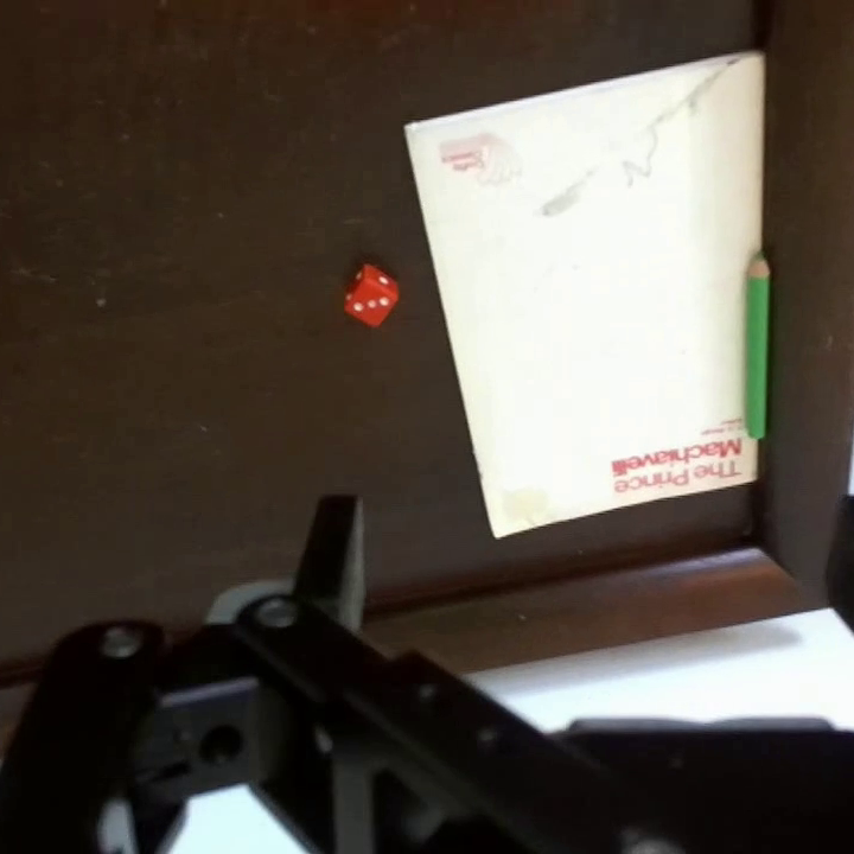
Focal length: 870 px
Question: Printed on a clear overhead transparency and flipped over, which side of the dice at x=375, y=288 would the white book at x=591, y=185 show up on, right or left? Answer in JSON.
Answer: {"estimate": "left"}

Question: If this photo were flipped top to bottom, would the dice at x=375, y=288 appear to the left or right of the white book at x=591, y=185? Answer in JSON.
Answer: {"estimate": "left"}

